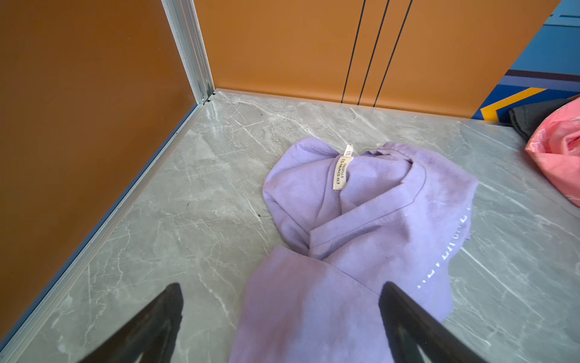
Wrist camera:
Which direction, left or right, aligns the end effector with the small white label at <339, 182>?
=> Right!
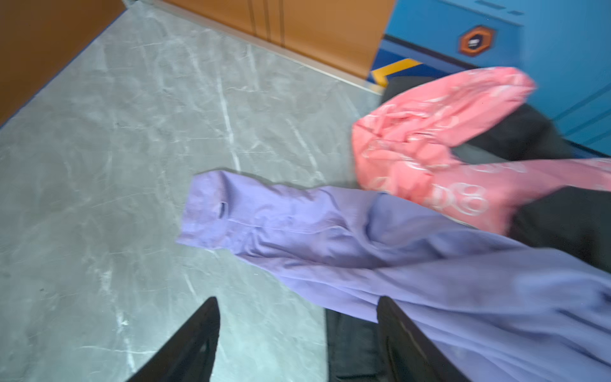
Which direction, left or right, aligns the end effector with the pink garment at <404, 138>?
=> Right!
